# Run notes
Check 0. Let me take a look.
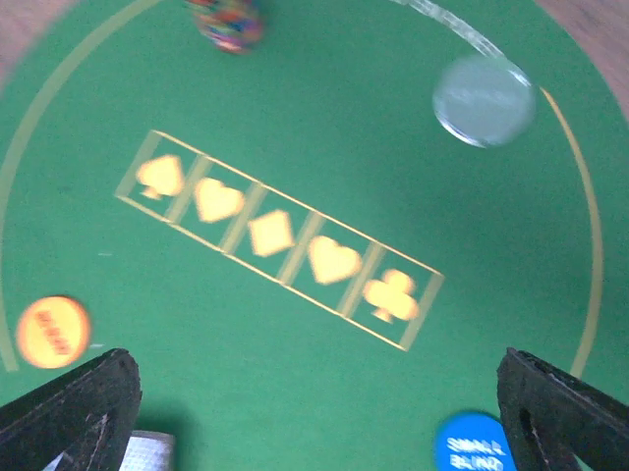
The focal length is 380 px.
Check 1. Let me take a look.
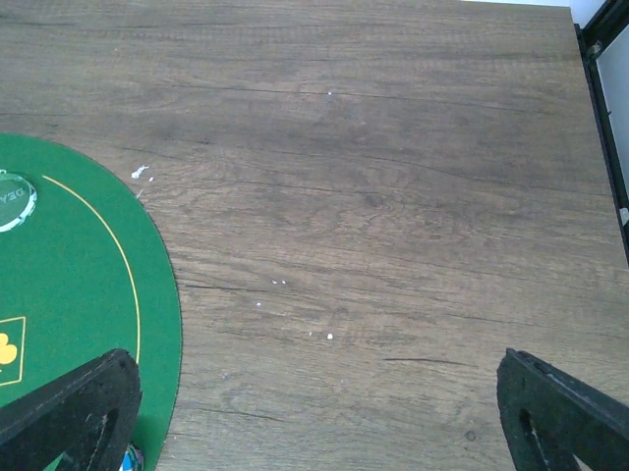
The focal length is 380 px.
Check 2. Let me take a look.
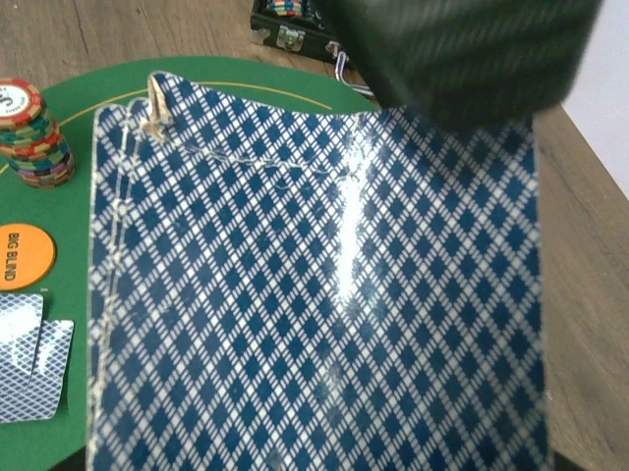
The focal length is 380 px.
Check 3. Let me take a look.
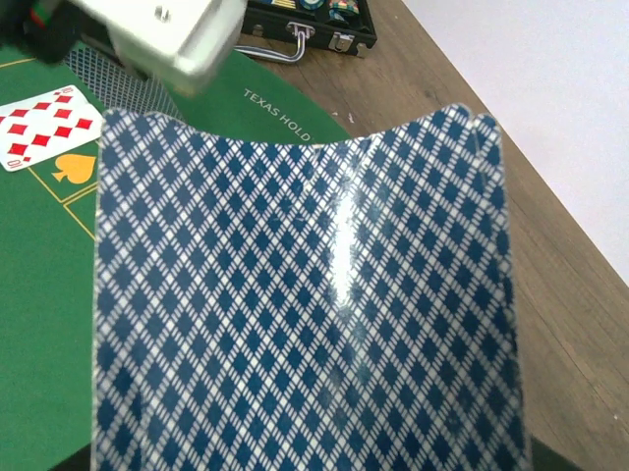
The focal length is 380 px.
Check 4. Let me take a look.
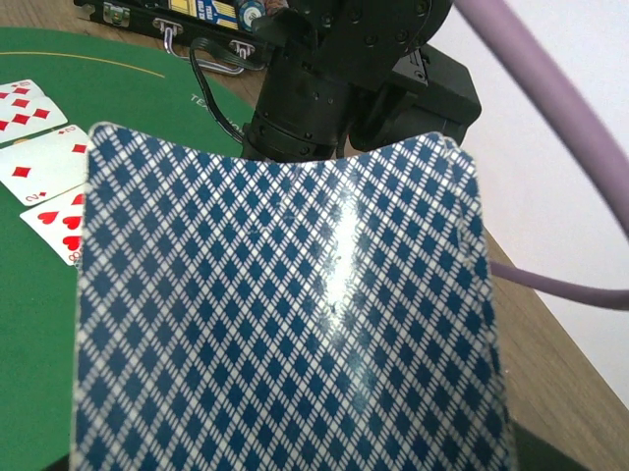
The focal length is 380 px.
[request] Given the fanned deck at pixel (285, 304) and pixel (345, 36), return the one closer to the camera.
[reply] the fanned deck at pixel (285, 304)
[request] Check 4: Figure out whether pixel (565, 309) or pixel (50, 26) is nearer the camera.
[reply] pixel (50, 26)
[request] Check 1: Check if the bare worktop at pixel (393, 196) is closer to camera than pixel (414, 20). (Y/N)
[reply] Y
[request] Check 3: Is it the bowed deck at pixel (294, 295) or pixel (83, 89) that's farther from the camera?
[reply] pixel (83, 89)
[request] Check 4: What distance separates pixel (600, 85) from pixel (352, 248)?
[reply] roughly 0.543 m
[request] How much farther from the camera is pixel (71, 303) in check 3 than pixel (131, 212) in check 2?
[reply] 0.223 m
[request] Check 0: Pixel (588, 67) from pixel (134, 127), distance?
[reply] roughly 0.323 m
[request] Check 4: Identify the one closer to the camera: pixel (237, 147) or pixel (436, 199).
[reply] pixel (436, 199)
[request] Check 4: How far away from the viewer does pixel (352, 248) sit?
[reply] roughly 0.061 m
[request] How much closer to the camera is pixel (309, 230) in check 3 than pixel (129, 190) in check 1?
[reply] 0.326 m
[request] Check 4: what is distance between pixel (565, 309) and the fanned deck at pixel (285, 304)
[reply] roughly 0.645 m
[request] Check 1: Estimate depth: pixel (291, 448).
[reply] roughly 0.308 m
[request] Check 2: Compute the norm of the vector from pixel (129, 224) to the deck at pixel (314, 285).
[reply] roughly 0.026 m
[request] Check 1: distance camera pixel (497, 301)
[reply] roughly 0.353 m
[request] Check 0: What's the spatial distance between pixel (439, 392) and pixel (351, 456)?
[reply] roughly 0.069 m
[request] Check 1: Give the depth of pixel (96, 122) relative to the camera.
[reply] roughly 0.419 m
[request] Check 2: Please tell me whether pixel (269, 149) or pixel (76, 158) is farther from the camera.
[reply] pixel (76, 158)
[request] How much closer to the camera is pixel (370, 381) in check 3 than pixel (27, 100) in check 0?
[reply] 0.237 m
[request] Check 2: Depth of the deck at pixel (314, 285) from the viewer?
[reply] roughly 0.056 m
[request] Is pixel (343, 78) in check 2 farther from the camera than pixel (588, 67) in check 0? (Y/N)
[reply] Y
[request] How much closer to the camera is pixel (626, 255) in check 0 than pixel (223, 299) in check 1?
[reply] 0.110 m
